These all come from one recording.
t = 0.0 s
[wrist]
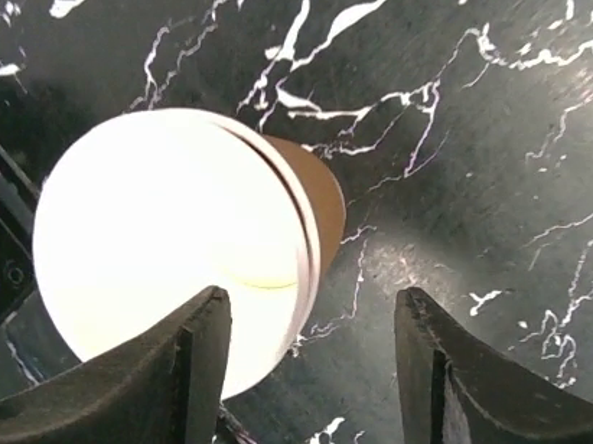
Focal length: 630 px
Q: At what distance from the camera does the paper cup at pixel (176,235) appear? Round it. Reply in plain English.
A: The distance between the lens and the paper cup at pixel (176,235) is 18 cm.
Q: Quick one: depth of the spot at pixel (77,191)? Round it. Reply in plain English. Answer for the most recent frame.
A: Measured from the camera, the spot at pixel (77,191) is 19 cm away.
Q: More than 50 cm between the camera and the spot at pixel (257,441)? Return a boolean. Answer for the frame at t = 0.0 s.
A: False
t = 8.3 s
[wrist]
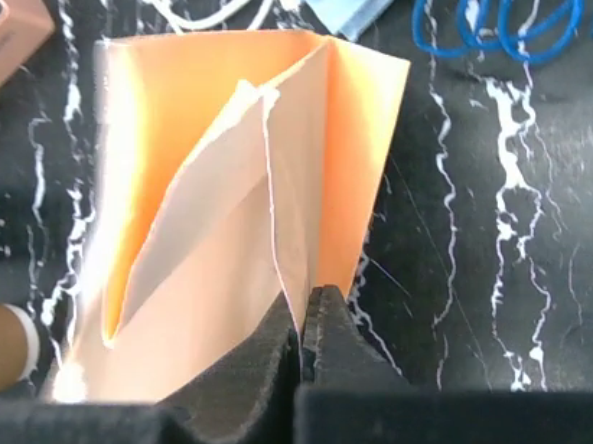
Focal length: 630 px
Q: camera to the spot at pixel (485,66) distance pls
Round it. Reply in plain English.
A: From the lens, the spot at pixel (485,66) is about 34 cm away.
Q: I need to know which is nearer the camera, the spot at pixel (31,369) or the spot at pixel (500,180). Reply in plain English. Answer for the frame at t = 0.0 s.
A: Of the spot at pixel (31,369) and the spot at pixel (500,180), nearest the camera position is the spot at pixel (500,180).
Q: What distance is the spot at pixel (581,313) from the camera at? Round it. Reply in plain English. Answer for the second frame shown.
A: The distance from the camera to the spot at pixel (581,313) is 32 cm.
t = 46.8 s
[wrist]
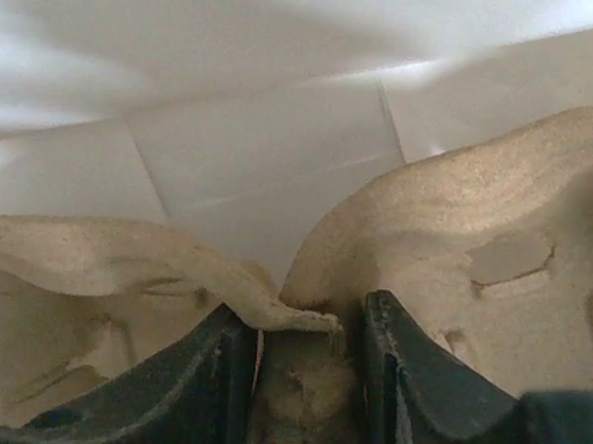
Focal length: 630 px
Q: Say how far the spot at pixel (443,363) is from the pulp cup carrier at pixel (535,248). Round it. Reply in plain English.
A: The direct distance between the spot at pixel (443,363) and the pulp cup carrier at pixel (535,248) works out to 7 cm.
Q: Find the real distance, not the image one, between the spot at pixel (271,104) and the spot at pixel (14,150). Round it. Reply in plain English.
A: Measured in 3D, the distance from the spot at pixel (271,104) to the spot at pixel (14,150) is 7 cm.
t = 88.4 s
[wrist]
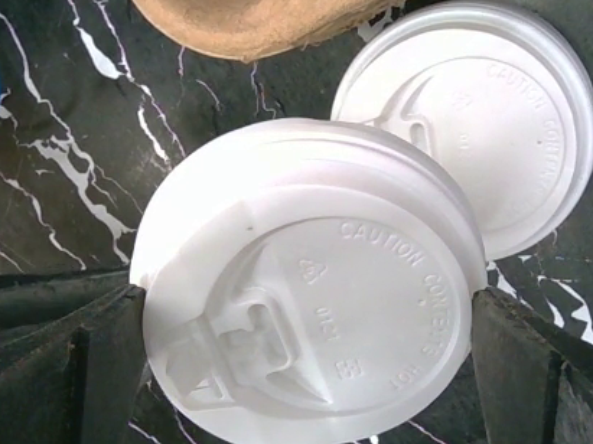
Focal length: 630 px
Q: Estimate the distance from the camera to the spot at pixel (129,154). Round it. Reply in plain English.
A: From where the picture was taken, the spot at pixel (129,154) is about 30 cm away.
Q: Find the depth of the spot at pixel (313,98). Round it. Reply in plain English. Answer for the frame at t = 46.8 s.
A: The depth of the spot at pixel (313,98) is 17 cm.
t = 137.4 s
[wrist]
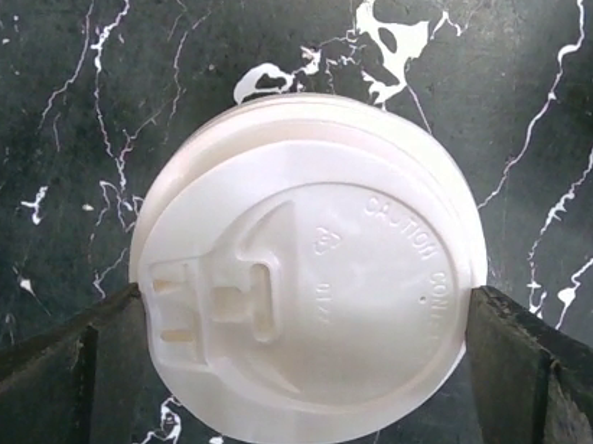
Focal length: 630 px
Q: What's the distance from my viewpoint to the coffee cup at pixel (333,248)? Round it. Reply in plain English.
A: The coffee cup at pixel (333,248) lies at roughly 14 cm from the camera.
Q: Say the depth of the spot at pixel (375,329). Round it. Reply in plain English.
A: From the lens, the spot at pixel (375,329) is about 14 cm away.
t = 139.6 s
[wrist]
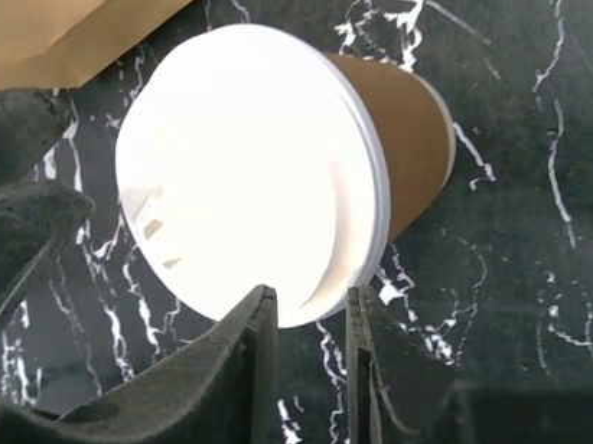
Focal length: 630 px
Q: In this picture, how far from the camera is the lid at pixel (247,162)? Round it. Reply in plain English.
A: The camera sees the lid at pixel (247,162) at a depth of 17 cm.
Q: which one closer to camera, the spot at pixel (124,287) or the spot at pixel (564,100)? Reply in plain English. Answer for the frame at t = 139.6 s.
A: Of the spot at pixel (124,287) and the spot at pixel (564,100), the camera is closer to the spot at pixel (564,100).
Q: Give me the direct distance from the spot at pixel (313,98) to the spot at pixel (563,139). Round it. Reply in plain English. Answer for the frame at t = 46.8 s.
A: The 3D distance between the spot at pixel (313,98) and the spot at pixel (563,139) comes to 7 cm.
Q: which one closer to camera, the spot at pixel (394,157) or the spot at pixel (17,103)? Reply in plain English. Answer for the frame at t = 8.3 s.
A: Comparing the spot at pixel (394,157) with the spot at pixel (17,103), the nearer to the camera is the spot at pixel (394,157).
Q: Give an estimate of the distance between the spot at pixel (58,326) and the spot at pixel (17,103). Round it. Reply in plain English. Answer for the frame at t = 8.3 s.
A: The actual distance between the spot at pixel (58,326) and the spot at pixel (17,103) is close to 18 cm.
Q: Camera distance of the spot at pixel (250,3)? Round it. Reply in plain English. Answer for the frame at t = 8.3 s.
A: The picture puts the spot at pixel (250,3) at a depth of 41 cm.
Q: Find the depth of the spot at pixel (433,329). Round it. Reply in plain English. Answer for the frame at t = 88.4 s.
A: The camera's distance to the spot at pixel (433,329) comes out to 15 cm.
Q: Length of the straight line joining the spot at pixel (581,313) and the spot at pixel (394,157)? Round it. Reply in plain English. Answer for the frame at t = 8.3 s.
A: The straight-line distance between the spot at pixel (581,313) and the spot at pixel (394,157) is 14 cm.
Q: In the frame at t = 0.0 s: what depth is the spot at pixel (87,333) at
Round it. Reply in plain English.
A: From the look of it, the spot at pixel (87,333) is 20 cm from the camera.
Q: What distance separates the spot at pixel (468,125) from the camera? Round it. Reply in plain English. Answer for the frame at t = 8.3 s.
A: From the look of it, the spot at pixel (468,125) is 35 cm from the camera.
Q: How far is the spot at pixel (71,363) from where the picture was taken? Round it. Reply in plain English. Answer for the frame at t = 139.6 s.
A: The estimated depth of the spot at pixel (71,363) from the camera is 45 cm.
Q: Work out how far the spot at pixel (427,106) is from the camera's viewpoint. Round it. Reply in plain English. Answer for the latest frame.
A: The estimated depth of the spot at pixel (427,106) from the camera is 23 cm.
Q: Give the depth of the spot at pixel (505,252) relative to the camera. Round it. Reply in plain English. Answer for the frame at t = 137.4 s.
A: Measured from the camera, the spot at pixel (505,252) is 25 cm away.
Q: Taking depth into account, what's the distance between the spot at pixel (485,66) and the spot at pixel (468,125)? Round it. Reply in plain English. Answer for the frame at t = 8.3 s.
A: Going straight from the spot at pixel (485,66) to the spot at pixel (468,125) covers 3 cm.
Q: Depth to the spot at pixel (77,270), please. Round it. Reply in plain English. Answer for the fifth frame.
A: The z-distance from the camera to the spot at pixel (77,270) is 26 cm.
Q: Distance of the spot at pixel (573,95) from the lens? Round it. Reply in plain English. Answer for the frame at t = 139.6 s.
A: The estimated depth of the spot at pixel (573,95) from the camera is 21 cm.
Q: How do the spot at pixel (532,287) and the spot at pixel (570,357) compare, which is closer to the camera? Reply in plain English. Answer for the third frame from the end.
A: Of the spot at pixel (532,287) and the spot at pixel (570,357), the one in front from the camera's view is the spot at pixel (570,357).
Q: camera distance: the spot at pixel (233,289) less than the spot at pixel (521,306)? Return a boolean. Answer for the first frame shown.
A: True
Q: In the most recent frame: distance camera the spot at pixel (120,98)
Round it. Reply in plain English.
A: Seen from the camera, the spot at pixel (120,98) lies at a depth of 35 cm.
